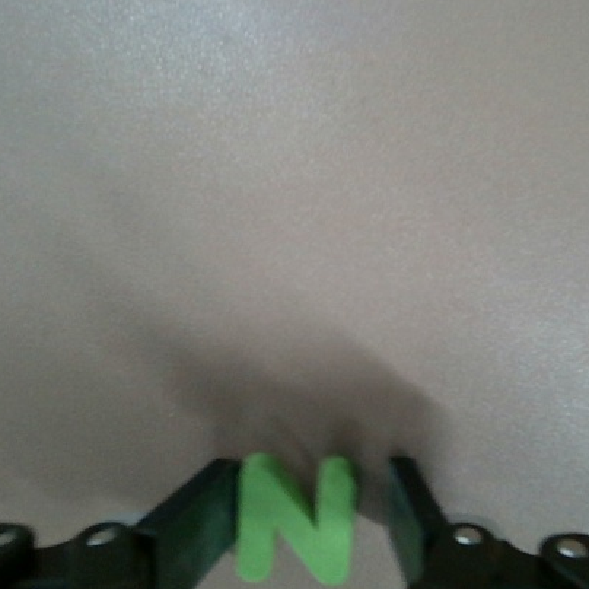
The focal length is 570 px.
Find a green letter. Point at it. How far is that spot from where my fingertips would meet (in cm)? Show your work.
Where the fingertips would meet: at (311, 498), depth ≈ 16.4 cm
Green letter: at (273, 505), depth ≈ 14.4 cm
Forward = object depth - fingertip depth = 14.4 - 16.4 = -2.0 cm
Right of the fingertips ≈ -0.9 cm
Down from the fingertips ≈ -0.6 cm
Total distance = √(forward² + right² + down²) = √((-2.0)² + (-0.9)² + (-0.6)²) = 2.3 cm
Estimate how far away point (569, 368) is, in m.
0.150
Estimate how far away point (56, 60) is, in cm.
13.5
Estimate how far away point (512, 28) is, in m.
0.139
